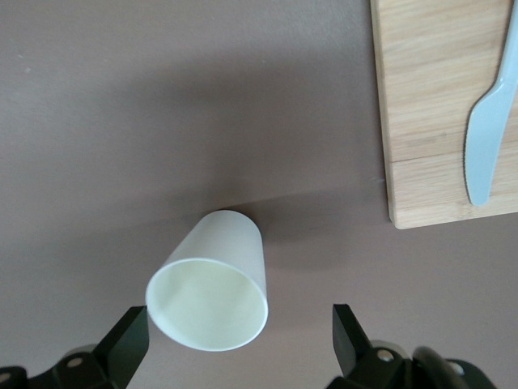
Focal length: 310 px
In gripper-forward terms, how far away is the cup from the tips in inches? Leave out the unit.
2.3
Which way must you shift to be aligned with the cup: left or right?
left
